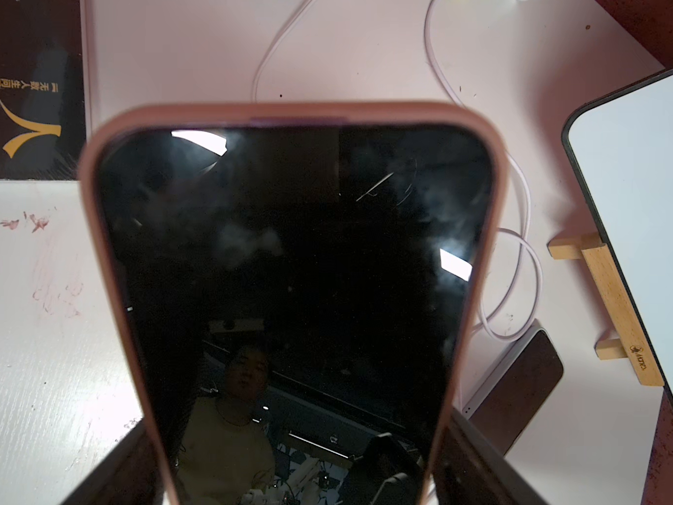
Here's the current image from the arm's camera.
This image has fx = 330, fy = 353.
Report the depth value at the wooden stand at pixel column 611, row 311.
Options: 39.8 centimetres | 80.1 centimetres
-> 39.8 centimetres
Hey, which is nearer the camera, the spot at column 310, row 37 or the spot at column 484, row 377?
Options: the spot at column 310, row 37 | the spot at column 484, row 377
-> the spot at column 310, row 37
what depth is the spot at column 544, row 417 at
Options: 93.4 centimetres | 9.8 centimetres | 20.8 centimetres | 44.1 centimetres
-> 44.1 centimetres
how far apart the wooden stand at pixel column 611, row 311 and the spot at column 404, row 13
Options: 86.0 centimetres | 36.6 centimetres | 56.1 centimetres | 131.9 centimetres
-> 36.6 centimetres
